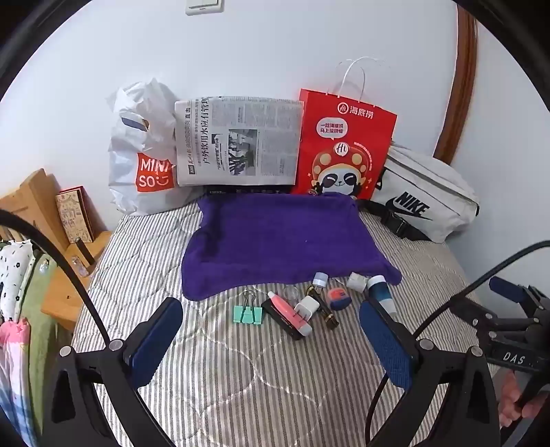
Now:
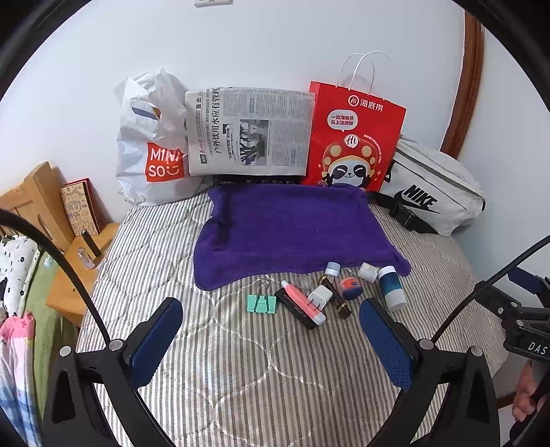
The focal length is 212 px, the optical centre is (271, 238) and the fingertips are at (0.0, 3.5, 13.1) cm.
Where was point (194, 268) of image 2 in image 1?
[182, 278]
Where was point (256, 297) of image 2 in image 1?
[242, 308]
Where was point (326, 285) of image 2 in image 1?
[313, 296]
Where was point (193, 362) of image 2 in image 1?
[180, 371]
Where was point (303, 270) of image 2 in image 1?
[290, 281]
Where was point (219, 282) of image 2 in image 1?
[206, 293]
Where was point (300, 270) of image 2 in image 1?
[288, 280]
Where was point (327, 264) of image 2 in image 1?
[314, 274]
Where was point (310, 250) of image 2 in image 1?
[298, 260]
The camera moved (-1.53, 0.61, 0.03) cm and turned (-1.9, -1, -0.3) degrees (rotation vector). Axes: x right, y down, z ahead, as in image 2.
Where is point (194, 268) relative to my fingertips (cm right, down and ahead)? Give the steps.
In image 1: (182, 278)
Lens distortion: small
Corrected for the turn = (182, 278) rotated by (1.9, 1, 0.3) degrees = (187, 270)
Disparity in x = 187 - 194 = -7 px, too small to triangulate
Estimated depth ~ 31.7 cm
Right of the camera ~ -12.1 cm
Down from the camera ~ 4.6 cm
Offset = (right, down, depth) - fingertips = (-12.1, 4.6, 31.7) - (0.0, 3.5, 13.1) = (-12.1, 1.1, 18.6) cm
Between the fingers? no
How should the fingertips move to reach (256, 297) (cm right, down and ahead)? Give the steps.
In image 1: (242, 308)
Lens distortion: too large to triangulate
Estimated depth ~ 29.9 cm
Right of the camera ~ -2.1 cm
Down from the camera ~ 8.6 cm
Offset = (right, down, depth) - fingertips = (-2.1, 8.6, 29.9) - (0.0, 3.5, 13.1) = (-2.1, 5.1, 16.8) cm
Between the fingers? no
